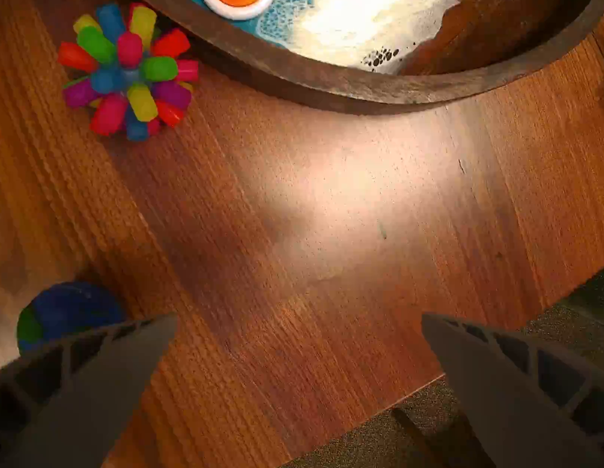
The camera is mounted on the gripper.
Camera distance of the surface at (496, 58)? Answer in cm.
23.8 cm
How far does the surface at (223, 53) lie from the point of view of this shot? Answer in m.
0.185 m
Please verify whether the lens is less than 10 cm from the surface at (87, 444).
yes
